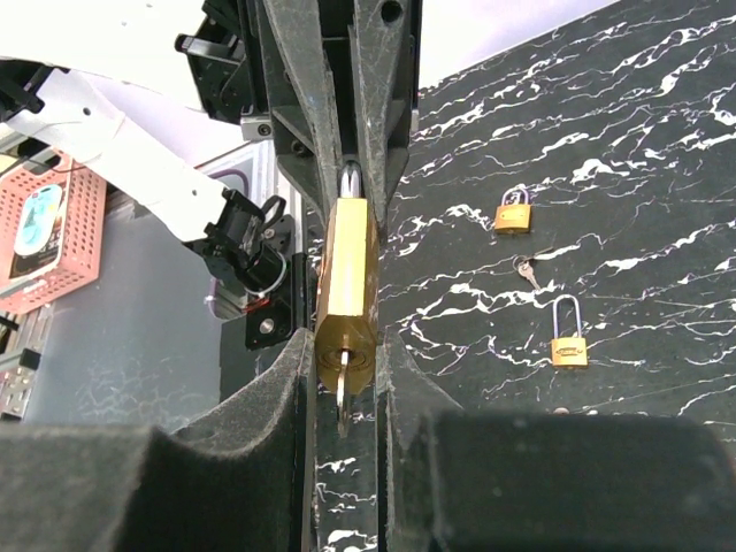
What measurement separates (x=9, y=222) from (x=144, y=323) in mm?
435

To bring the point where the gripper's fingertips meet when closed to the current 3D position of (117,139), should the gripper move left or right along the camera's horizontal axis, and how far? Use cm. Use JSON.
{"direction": "left", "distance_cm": 22.9}

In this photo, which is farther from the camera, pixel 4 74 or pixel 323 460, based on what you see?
pixel 323 460

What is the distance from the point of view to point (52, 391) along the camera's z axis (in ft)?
2.50

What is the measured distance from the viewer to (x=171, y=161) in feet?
1.69

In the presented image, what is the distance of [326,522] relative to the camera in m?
0.47

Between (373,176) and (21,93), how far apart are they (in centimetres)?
38.9

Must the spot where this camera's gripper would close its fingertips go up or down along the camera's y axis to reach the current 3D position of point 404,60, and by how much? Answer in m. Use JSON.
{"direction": "up", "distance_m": 0.105}

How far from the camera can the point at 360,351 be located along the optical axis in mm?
127

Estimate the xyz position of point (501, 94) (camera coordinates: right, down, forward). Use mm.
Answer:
(179, -241, 661)

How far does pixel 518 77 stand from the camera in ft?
2.17

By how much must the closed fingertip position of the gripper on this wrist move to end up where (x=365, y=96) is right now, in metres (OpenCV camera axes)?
(0.005, -0.079, 0.017)

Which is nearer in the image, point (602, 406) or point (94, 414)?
point (602, 406)

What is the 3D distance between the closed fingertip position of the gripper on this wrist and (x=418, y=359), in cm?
38.1

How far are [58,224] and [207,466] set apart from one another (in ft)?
3.28

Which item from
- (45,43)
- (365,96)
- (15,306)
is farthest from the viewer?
(15,306)

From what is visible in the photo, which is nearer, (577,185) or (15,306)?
(577,185)

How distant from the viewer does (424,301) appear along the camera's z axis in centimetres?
55.1

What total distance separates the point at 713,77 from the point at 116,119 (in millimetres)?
619

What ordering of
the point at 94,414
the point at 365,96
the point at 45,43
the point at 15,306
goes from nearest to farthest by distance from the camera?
the point at 365,96, the point at 45,43, the point at 94,414, the point at 15,306

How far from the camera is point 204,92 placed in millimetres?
321

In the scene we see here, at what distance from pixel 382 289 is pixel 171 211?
0.802ft

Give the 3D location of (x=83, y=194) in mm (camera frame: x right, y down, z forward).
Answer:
(-516, -147, 908)

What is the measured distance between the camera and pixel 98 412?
0.69 metres

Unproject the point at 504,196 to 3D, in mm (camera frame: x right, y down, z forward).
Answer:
(158, -93, 577)

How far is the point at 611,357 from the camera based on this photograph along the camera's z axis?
43.8 centimetres

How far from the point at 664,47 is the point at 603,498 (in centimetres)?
70.7
